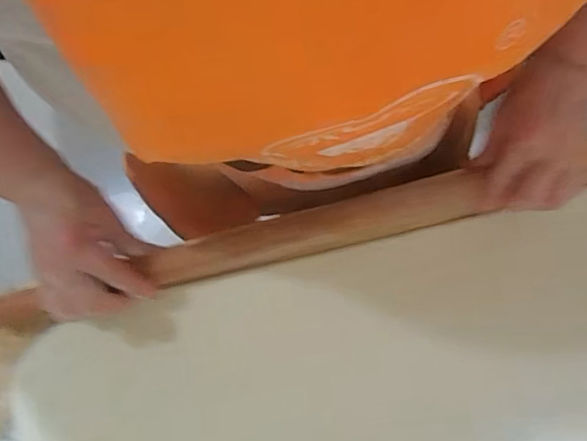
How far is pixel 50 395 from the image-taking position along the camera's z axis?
0.470 meters

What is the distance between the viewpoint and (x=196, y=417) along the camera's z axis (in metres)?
0.468

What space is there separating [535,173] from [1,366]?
0.510 metres

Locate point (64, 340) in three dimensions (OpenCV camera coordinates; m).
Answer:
(-0.218, 0.115, 0.479)

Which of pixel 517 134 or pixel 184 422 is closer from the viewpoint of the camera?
pixel 517 134

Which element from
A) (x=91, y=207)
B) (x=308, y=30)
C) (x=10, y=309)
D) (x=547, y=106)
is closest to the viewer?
(x=308, y=30)

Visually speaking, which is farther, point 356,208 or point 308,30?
point 356,208

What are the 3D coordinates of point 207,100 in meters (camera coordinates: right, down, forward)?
(-0.038, -0.053, 0.217)

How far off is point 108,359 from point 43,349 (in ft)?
0.201

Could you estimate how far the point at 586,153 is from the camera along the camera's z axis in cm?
36.6

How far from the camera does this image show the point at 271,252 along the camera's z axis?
43.2 cm

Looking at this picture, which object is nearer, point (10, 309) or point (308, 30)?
point (308, 30)

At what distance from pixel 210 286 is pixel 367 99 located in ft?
1.041

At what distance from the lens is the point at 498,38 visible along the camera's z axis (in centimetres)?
21.4

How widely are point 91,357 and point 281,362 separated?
7.16 inches

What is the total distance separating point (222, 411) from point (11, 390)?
19.7cm

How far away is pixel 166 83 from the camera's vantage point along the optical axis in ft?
0.683

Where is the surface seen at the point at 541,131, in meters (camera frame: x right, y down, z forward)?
(0.197, -0.071, 0.370)

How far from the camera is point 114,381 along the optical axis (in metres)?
0.473

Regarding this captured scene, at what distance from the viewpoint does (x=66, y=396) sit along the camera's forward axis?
1.541 ft

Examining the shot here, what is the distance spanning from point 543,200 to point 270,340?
29.0cm

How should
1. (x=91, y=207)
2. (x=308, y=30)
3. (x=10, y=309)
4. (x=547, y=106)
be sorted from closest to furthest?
(x=308, y=30)
(x=547, y=106)
(x=91, y=207)
(x=10, y=309)

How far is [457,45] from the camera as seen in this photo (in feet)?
0.700
